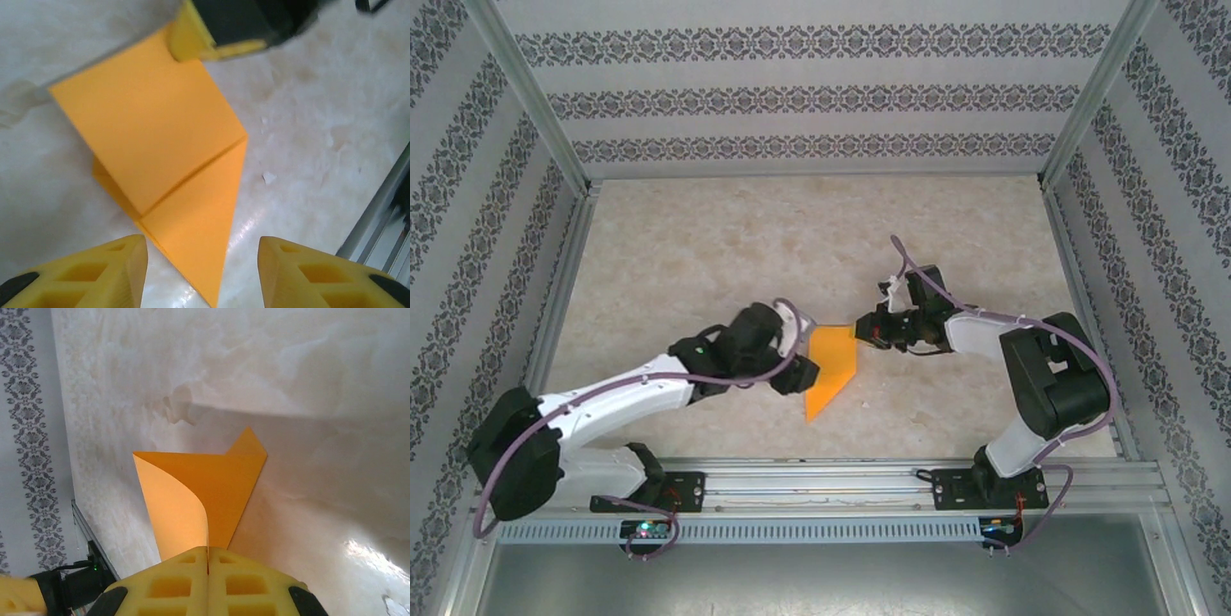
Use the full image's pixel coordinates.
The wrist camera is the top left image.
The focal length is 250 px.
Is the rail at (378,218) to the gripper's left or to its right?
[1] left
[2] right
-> [2] right
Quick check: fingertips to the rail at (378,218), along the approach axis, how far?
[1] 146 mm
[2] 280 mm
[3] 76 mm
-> [1] 146 mm
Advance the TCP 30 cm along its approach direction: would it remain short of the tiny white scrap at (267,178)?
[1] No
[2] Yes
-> [1] No
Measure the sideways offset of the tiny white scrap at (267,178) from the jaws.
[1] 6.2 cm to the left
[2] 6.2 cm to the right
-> [2] 6.2 cm to the right
